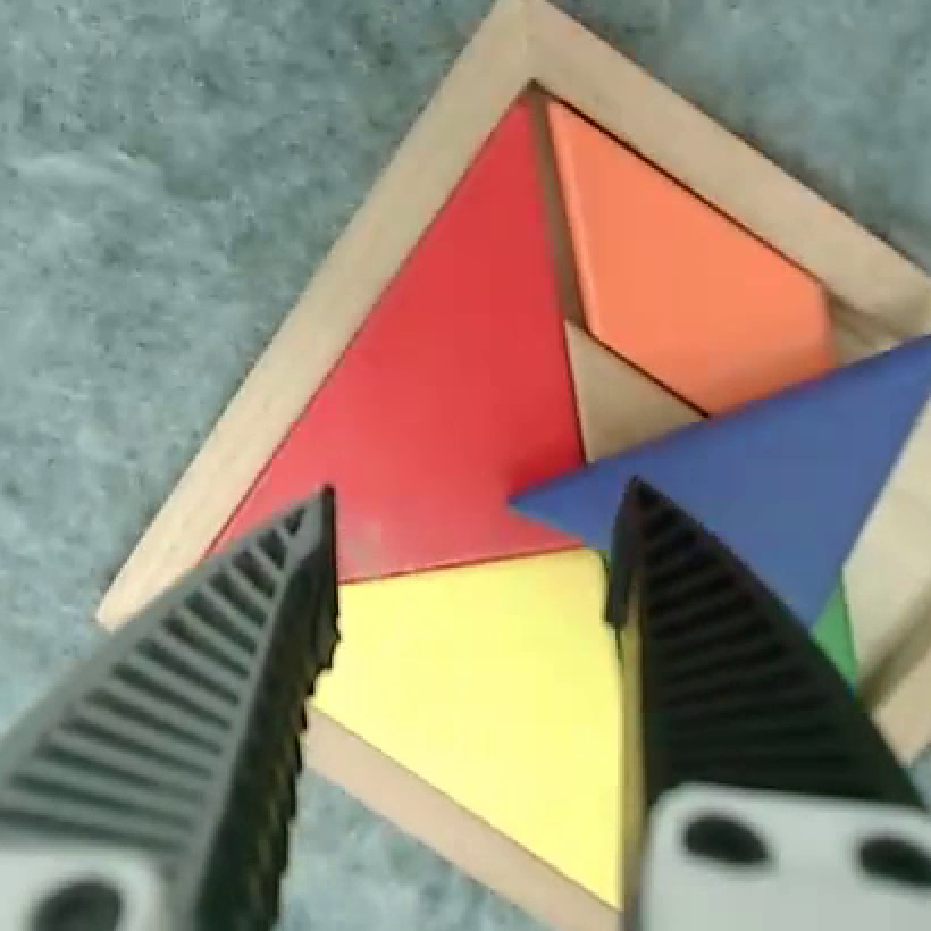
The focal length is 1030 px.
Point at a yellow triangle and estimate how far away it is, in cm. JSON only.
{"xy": [477, 675], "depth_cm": 15.2}
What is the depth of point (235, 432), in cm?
14.8
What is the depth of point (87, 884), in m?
0.071
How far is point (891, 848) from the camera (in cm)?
7.4
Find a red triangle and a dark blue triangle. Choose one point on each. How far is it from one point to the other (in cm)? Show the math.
Red triangle: pixel (441, 414), depth ≈ 14.4 cm
Dark blue triangle: pixel (784, 475), depth ≈ 13.9 cm
Offset across the image ≈ 4.7 cm
Depth offset = 14.4 - 13.9 = 0.5 cm
Straight-line distance = √(offset across the image² + depth offset²) = √(4.7² + 0.5²) = 4.7 cm
